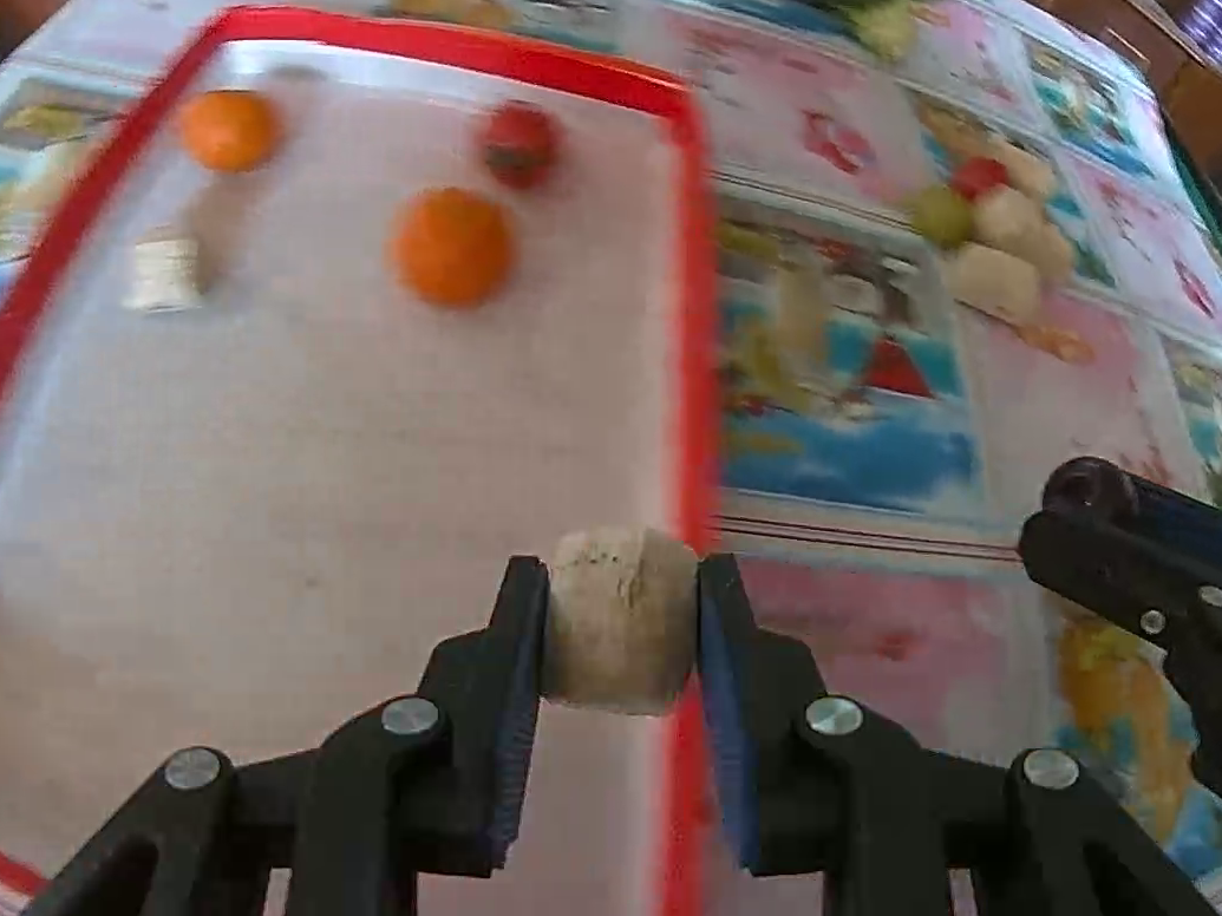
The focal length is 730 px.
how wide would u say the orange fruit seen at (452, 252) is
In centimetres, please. 3.5 cm
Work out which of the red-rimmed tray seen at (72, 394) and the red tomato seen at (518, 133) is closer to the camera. the red-rimmed tray
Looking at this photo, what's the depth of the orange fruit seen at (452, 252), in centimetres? 19.6 cm
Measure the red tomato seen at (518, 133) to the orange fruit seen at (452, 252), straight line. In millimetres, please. 57 mm
